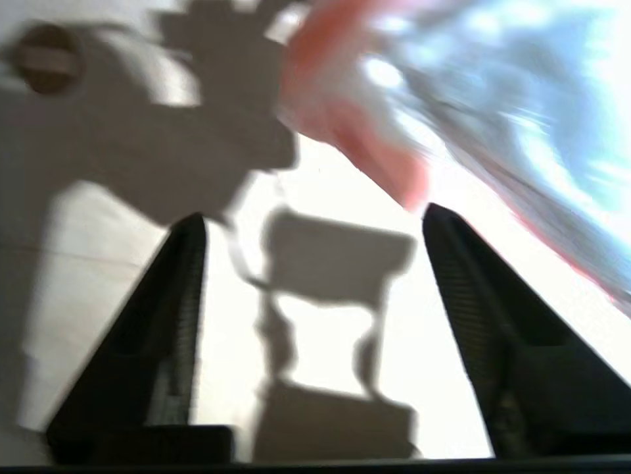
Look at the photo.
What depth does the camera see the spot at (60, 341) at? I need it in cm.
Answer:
46.0 centimetres
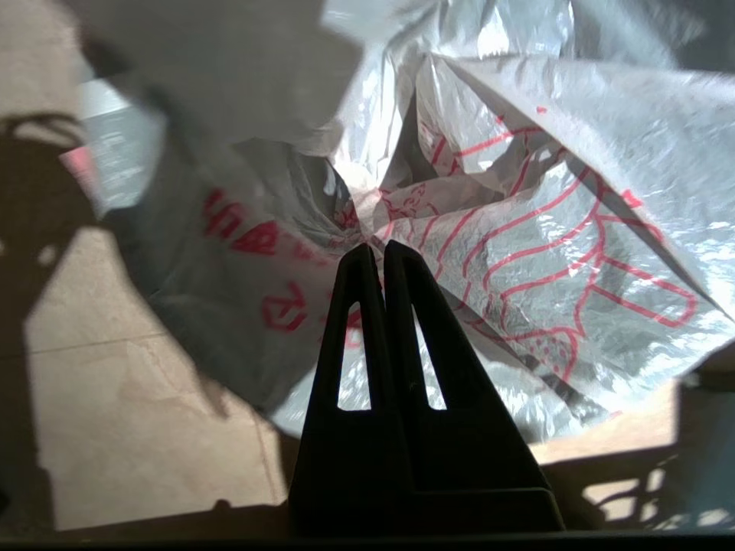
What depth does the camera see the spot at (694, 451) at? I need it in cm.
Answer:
62.0 centimetres
